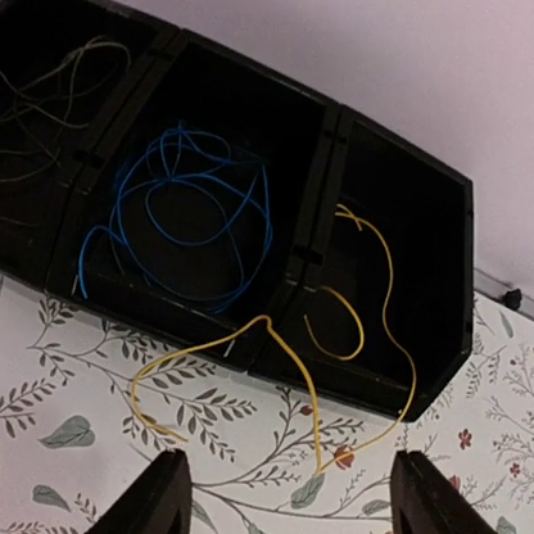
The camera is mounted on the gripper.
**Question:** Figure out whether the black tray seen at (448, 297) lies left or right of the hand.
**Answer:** right

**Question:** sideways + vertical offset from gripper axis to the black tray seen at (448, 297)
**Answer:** right: 0.104 m; down: 0.059 m

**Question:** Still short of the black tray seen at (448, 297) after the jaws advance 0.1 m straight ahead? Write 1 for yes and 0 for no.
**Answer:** 1

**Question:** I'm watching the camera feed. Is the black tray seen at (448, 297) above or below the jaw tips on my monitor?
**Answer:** above

